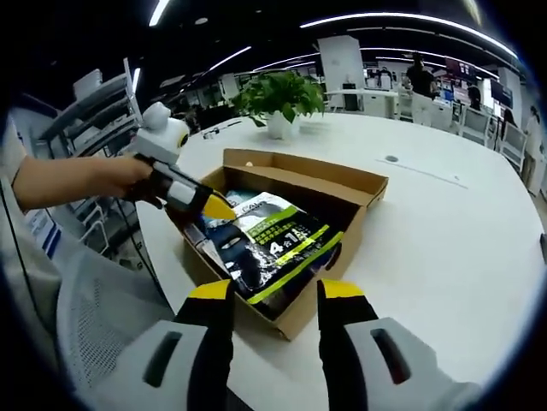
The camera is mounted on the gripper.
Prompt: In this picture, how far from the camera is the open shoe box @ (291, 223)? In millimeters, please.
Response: About 218mm.

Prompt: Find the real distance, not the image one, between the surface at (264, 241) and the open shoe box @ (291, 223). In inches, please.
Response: About 1.6in.

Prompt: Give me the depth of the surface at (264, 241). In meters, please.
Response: About 0.202m.

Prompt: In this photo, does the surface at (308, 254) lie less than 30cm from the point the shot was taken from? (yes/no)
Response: Yes.

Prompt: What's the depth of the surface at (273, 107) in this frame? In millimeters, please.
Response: About 607mm.

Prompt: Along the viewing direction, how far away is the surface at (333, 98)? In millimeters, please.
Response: About 3927mm.

